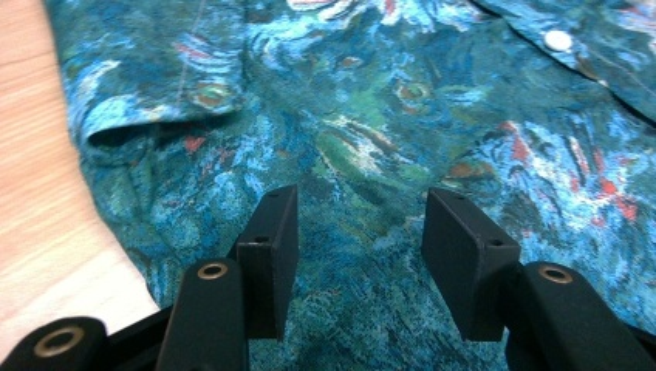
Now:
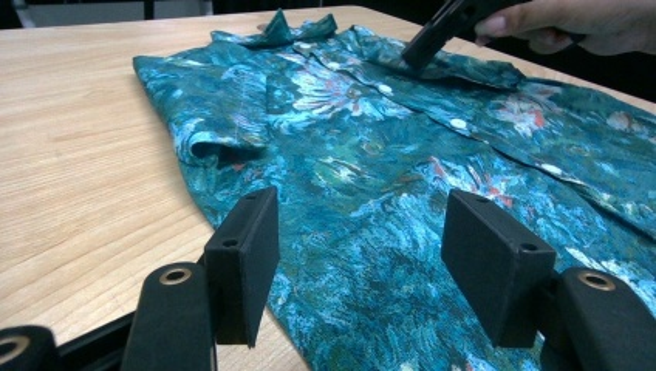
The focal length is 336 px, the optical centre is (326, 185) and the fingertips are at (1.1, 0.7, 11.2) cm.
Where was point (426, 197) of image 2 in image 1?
[495, 211]
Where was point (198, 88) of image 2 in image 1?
out of view
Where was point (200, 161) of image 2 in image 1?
[115, 158]
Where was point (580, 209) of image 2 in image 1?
out of view
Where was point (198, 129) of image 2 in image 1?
[105, 91]
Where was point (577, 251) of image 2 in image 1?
out of view
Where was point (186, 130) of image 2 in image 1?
[82, 94]
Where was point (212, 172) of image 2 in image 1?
[142, 171]
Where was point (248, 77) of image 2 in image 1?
out of view
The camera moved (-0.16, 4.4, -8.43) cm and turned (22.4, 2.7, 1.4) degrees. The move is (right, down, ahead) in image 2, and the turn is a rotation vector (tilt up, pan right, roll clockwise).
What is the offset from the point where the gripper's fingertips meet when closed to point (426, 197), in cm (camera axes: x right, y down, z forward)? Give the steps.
Match in image 1: (495, 211)
Lens distortion: small
With the camera's turn undone = (495, 211) rotated by (-22.4, -2.7, -1.4) degrees = (495, 348)
Parallax in y = 348 - 197 = 151 px
Pixels from centre = 348 - 185 = 163 px
Depth = (focal length * move down - pixels from centre * move ahead) / parallax = (336 * 4.4 - 163 * (-8.43)) / 151 = (1478.4 - (-1374.09)) / 151 = 2852.49 / 151 = 18.9 cm
Right of the camera = (x - centre x) * depth / focal length = (426 - 326) * 18.9 / 336 = 5.6 cm
Down from the camera = (y - centre y) * depth / focal length = (197 - 185) * 18.9 / 336 = 0.7 cm
From the fingertips = (right, down, depth) - fingertips = (5.6, 0.7, 18.9) - (1.1, 0.7, 11.2) = (4.5, 0.0, 7.7) cm
Between the fingers? no
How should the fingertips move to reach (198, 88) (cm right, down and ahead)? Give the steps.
Match in image 1: out of view, so can't triangulate
Depth: about 23.9 cm
Right of the camera = (x - centre x) * depth / focal length = (198 - 326) * 23.9 / 336 = -9.1 cm
Down from the camera = (y - centre y) * depth / focal length = (88 - 185) * 23.9 / 336 = -6.9 cm
From the fingertips = (right, down, depth) - fingertips = (-9.1, -6.9, 23.9) - (1.1, 0.7, 11.2) = (-10.2, -7.6, 12.7) cm
Between the fingers? no
